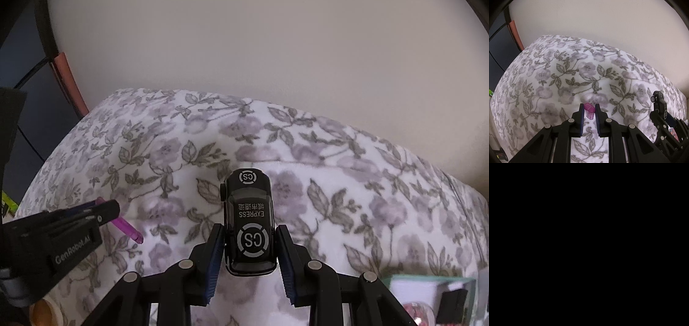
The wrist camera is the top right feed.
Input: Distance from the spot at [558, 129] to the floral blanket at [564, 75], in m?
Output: approximately 0.212 m
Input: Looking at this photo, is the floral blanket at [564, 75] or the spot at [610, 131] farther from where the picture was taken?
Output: the floral blanket at [564, 75]
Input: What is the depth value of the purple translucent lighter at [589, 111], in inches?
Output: approximately 4.3 in
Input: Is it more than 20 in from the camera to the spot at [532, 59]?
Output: no
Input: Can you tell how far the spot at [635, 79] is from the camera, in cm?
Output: approximately 24.1 cm
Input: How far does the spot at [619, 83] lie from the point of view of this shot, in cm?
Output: approximately 23.6 cm
